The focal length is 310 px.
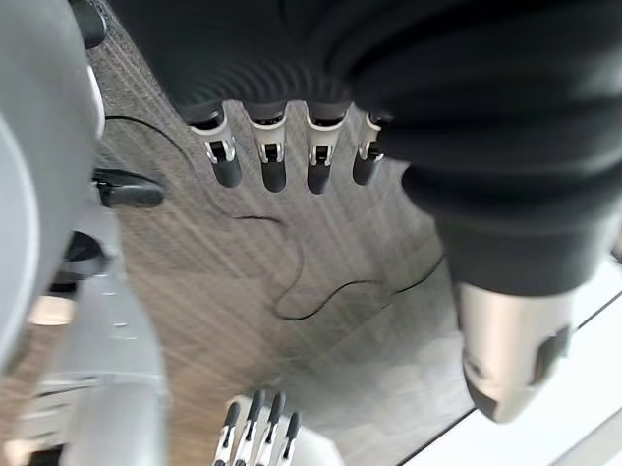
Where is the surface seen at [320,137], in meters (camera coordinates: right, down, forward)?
(0.005, -0.049, 0.161)

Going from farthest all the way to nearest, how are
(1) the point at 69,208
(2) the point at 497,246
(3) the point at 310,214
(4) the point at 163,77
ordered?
1. (3) the point at 310,214
2. (1) the point at 69,208
3. (4) the point at 163,77
4. (2) the point at 497,246

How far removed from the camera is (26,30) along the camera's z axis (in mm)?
123

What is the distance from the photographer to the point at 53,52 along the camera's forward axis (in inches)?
5.66

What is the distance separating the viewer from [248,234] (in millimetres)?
809

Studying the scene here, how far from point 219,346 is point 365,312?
0.61m

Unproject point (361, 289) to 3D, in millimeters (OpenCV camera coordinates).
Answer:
(196, 221, 1172)

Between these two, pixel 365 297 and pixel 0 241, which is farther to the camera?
pixel 365 297

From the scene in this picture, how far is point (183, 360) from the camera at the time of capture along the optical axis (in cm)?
93.8

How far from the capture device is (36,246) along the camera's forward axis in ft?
0.40

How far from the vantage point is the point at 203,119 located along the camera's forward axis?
11.0 cm

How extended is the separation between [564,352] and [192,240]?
30.20 inches

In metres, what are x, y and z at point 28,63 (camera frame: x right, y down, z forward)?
(-0.107, -0.064, 0.120)

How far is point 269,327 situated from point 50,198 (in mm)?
967

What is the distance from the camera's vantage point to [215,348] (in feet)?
3.19

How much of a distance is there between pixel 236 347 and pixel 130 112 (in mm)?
749

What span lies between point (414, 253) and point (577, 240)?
4.033 ft

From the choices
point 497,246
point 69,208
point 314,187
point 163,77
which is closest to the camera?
point 497,246

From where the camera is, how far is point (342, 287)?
1.11m

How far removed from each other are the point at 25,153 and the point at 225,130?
70 mm

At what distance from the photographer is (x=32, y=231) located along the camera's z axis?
118 mm

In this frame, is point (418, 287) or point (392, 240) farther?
point (418, 287)

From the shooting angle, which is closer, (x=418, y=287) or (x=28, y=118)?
(x=28, y=118)
